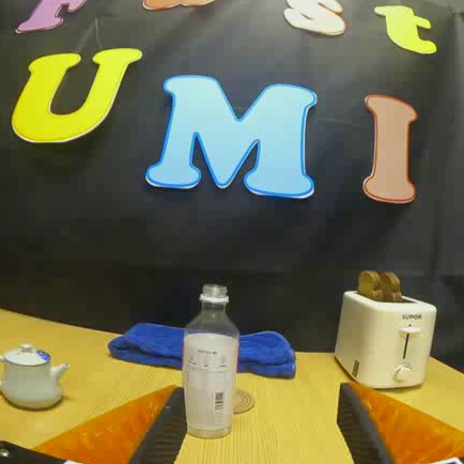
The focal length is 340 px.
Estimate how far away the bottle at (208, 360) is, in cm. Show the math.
Actual span ≈ 5.3 cm
Endpoints: (183, 360), (237, 362)
Span in the image = √((237 - 183)² + (362 - 360)²) = 54 px
Distance = focal length · actual span / span in the image = 340 · 5.3 / 54 = 33.4 cm
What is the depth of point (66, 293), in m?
0.661
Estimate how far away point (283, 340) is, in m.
0.648
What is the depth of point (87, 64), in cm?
67.4
